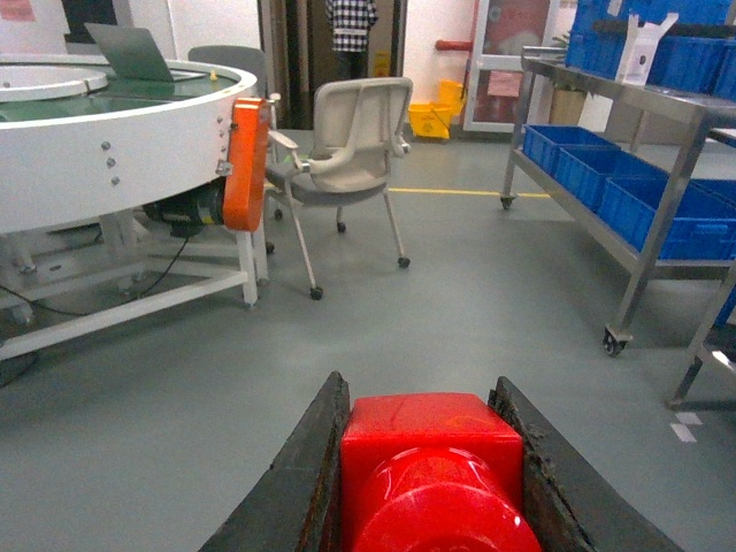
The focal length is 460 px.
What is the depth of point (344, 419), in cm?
9.5
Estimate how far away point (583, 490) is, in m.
0.068
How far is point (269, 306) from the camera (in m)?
1.924
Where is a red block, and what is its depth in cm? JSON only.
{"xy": [428, 466], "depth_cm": 7.2}
